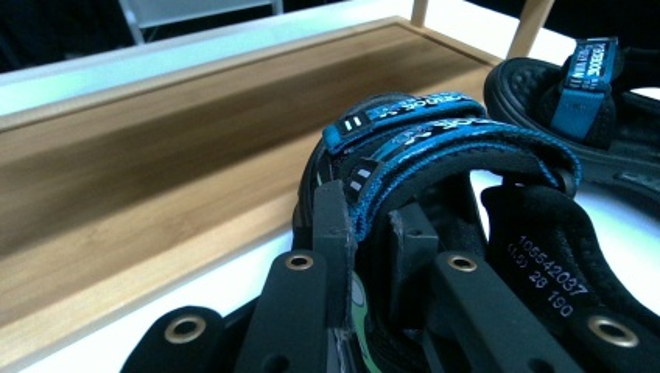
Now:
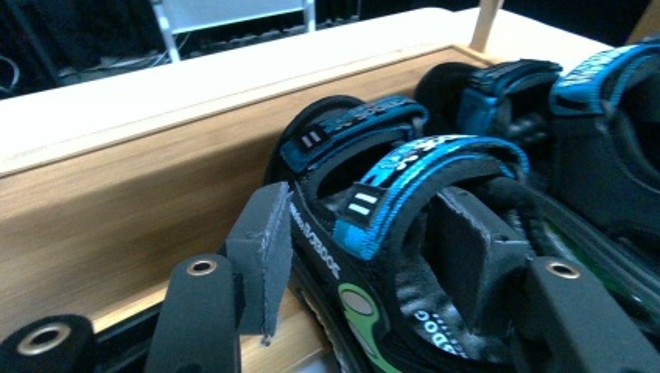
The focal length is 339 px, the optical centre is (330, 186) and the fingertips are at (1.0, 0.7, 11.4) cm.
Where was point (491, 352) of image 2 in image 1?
[370, 178]
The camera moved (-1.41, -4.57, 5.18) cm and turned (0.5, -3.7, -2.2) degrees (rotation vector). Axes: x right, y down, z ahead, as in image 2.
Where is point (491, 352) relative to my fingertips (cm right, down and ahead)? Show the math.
In image 1: (370, 178)
Lens distortion: small
Corrected for the turn = (370, 178) rotated by (-0.5, 3.7, 2.2) degrees = (393, 183)
Parallax in y = 183 − 352 = -169 px
Pixels from centre = 183 − 186 = -3 px
Depth = (focal length × move down − pixels from centre × move ahead) ÷ parallax = (339 × (-4.57) − (-3) × 5.18) ÷ (-169) = (-1549.23 − (-15.54)) ÷ (-169) = -1533.69 ÷ (-169) = 9.1 cm
Right of the camera = (x − centre x) × depth ÷ focal length = (491 − 330) × 9.1 ÷ 339 = 4.3 cm
Down from the camera = (y − centre y) × depth ÷ focal length = (352 − 186) × 9.1 ÷ 339 = 4.5 cm
Offset = (right, down, depth) − fingertips = (4.3, 4.5, 9.1) − (1.0, 0.7, 11.4) = (3.3, 3.8, -2.3) cm
Would closing now pinch that exact spot? no
